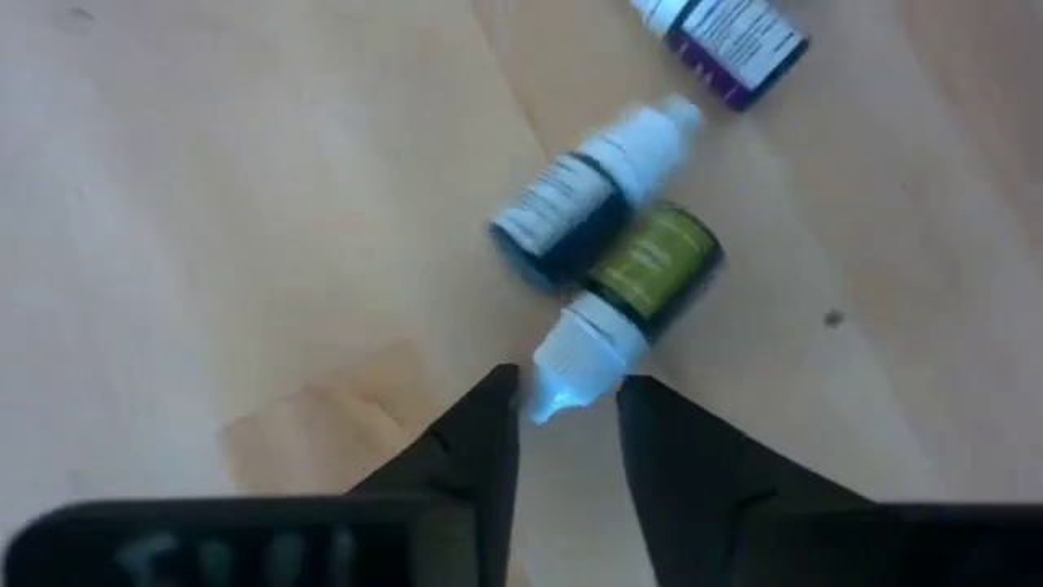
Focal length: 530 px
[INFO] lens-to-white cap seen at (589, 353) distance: 93 mm
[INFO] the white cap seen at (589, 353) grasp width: 15 mm
